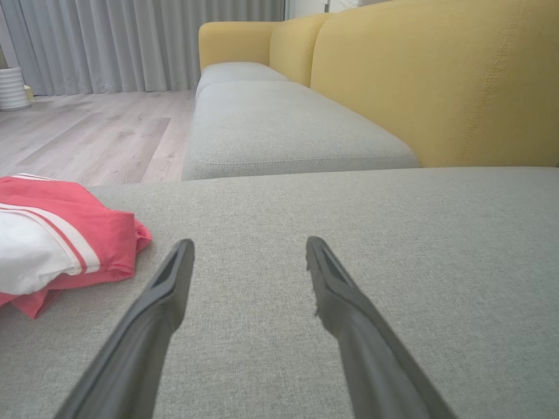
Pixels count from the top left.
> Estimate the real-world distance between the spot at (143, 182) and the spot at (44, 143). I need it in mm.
1027mm
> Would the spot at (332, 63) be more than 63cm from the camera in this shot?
yes
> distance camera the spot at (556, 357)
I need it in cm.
21cm
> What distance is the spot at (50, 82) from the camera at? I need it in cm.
315cm
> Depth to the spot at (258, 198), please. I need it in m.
0.38m
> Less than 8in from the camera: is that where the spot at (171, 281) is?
yes
